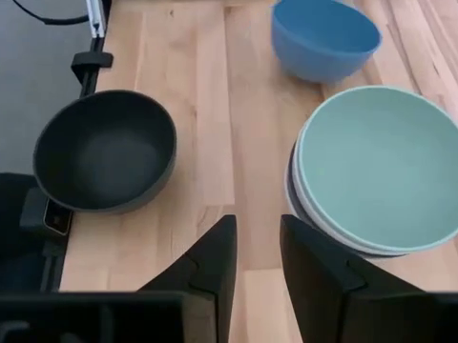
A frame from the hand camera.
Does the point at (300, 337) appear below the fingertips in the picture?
Yes

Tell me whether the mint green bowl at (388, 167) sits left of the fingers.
No

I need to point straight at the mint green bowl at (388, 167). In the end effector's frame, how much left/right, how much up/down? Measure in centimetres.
14.1 cm right, 4.4 cm down

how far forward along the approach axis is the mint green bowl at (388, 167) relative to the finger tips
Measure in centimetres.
18.9 cm

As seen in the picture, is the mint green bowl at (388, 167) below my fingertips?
No

